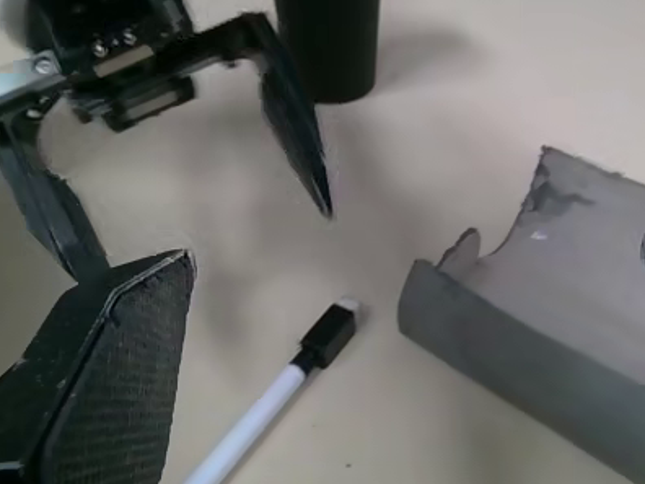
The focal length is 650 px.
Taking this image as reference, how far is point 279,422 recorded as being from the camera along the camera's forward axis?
0.232 metres

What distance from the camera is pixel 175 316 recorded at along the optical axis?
9.3 centimetres

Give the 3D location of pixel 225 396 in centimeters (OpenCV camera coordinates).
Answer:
(-3.6, 5.7, 24.2)

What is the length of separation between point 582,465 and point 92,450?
0.626 ft

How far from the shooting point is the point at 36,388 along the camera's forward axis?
63 mm

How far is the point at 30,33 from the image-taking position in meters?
0.204

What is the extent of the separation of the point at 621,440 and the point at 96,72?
0.204 metres

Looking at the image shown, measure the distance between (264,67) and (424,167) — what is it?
0.141 meters

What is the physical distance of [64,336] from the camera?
6.9 centimetres

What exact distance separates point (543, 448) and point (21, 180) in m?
0.194

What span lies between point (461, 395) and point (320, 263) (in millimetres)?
91

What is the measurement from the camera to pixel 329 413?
0.234 m

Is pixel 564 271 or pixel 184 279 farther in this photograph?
pixel 564 271

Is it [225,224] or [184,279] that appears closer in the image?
[184,279]

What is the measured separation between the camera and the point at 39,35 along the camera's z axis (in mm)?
200

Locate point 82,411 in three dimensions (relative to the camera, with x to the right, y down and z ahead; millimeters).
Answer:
(-23, 16, 64)

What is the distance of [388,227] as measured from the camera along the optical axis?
12.28 inches

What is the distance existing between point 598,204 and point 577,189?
0.45 inches

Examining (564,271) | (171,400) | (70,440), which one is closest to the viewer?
(70,440)

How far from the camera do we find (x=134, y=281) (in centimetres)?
8.0

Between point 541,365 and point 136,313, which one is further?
point 541,365

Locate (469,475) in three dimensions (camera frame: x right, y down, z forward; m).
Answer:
(0.049, 0.077, 0.212)

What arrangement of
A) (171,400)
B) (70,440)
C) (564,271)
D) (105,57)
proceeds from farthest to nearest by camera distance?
(564,271) > (105,57) > (171,400) > (70,440)
